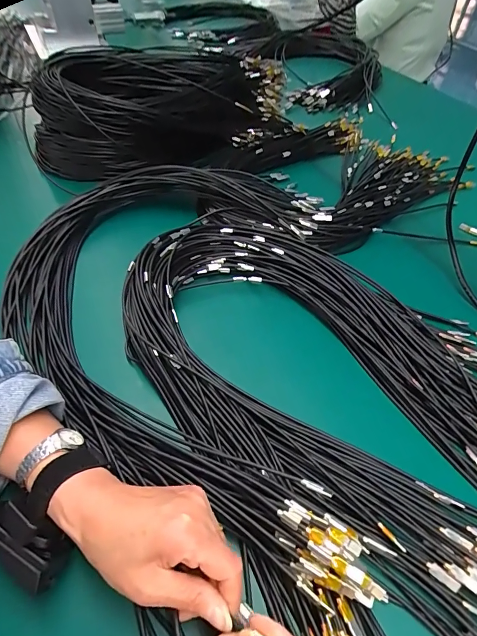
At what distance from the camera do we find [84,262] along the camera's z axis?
1.868ft

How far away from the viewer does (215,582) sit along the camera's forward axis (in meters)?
0.231

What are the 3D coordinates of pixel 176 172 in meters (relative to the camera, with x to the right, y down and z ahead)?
(-0.097, -0.227, 0.572)

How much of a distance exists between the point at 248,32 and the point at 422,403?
1461 millimetres

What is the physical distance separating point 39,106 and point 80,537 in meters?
0.684

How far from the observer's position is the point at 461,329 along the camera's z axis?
1.519 feet

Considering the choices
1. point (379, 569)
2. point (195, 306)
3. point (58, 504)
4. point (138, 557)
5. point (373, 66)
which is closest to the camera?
point (138, 557)

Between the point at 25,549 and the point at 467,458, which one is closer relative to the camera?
the point at 25,549

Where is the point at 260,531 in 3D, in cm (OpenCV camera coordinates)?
(1.7, 16.3, 28.0)

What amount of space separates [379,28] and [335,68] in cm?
46.5

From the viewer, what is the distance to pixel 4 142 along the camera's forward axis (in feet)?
2.342

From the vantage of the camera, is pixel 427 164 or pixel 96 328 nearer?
pixel 96 328

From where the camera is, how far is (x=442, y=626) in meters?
0.269

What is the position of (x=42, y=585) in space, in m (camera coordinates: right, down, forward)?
(-0.132, 0.179, 0.246)

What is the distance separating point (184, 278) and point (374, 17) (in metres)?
1.353

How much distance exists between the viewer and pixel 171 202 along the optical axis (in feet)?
2.003

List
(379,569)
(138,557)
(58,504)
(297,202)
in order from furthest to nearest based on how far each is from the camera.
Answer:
(297,202) → (379,569) → (58,504) → (138,557)

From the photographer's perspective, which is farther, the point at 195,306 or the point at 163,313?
the point at 195,306

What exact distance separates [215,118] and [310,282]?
0.416 metres

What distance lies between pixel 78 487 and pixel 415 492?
0.277 m

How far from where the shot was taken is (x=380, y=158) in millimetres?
735

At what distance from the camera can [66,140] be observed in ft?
2.031

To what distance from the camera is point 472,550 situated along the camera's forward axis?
0.290 m
